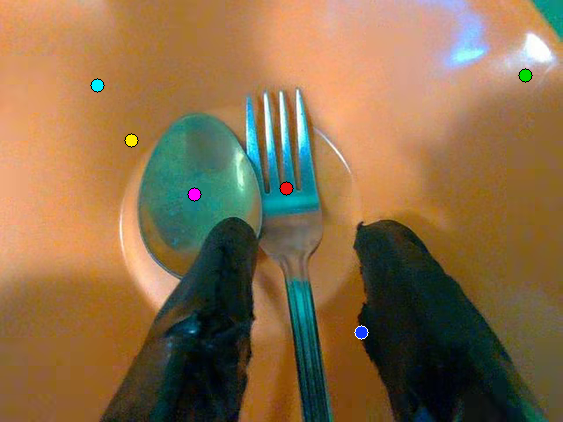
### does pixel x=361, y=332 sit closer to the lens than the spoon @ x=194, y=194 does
yes

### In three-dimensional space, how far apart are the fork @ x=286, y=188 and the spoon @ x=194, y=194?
I get 31 mm.

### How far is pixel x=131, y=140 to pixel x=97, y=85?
Looks like 21 mm.

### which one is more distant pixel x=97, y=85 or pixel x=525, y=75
Pixel x=97, y=85, I'd say.

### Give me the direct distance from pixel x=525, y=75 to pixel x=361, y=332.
I get 86 mm.

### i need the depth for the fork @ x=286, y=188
I'd estimate 122 mm.

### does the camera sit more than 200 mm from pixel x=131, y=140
no

